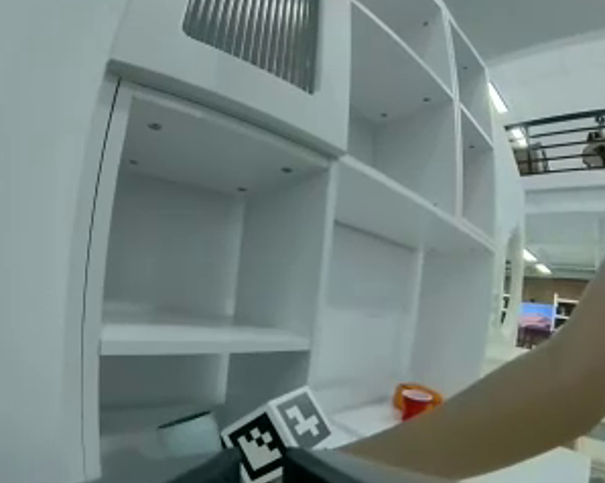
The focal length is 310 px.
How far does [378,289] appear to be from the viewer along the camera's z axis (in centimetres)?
87.1

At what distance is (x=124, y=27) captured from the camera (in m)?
0.24

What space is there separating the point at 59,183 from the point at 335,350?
69.4cm

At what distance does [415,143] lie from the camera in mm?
780

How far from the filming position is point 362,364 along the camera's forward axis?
81.2 cm

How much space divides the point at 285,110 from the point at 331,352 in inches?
23.04

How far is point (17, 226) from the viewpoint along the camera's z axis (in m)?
0.18

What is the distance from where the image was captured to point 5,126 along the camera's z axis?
0.574ft

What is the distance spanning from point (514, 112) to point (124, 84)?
6040 millimetres

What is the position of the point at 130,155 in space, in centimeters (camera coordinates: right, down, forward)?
(-23.3, -12.8, 38.6)

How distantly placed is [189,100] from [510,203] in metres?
2.08

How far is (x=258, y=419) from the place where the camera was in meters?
0.25

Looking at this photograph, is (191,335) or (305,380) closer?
(191,335)

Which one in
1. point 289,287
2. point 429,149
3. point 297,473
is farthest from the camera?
point 429,149

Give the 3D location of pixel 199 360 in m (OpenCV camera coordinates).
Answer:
(-0.188, 0.218, 0.514)

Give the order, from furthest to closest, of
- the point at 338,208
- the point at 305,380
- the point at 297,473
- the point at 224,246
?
the point at 338,208
the point at 224,246
the point at 305,380
the point at 297,473

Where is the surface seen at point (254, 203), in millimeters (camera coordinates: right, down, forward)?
(-84, -68, 545)

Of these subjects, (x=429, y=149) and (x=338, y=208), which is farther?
(x=429, y=149)

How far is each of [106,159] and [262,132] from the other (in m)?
0.17

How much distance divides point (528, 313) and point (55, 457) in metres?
7.46

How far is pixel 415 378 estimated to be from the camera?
0.95 m

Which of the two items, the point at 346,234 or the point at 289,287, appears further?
the point at 346,234

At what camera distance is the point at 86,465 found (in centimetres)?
19.5
